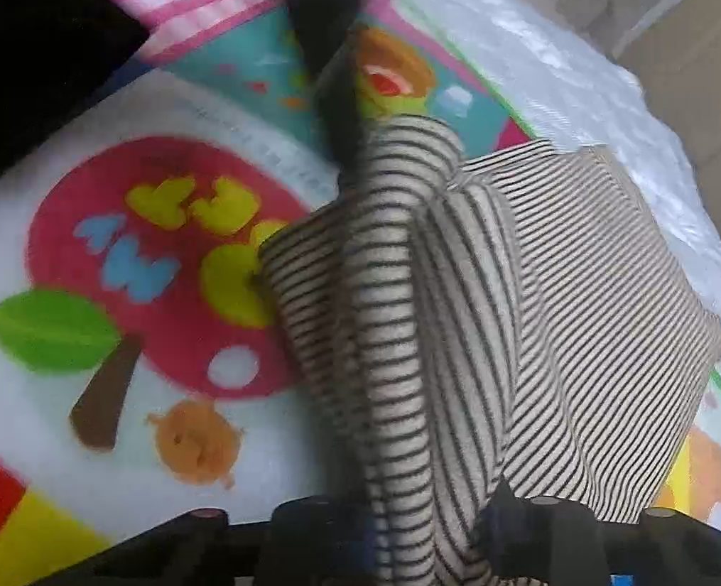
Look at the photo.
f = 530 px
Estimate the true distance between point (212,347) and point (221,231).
5.6 cm.

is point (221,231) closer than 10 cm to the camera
No.

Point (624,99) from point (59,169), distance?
69.5 cm.

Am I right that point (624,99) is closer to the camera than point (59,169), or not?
No.

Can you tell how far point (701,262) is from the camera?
46.0 cm.

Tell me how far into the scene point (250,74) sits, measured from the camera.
29.3 cm.

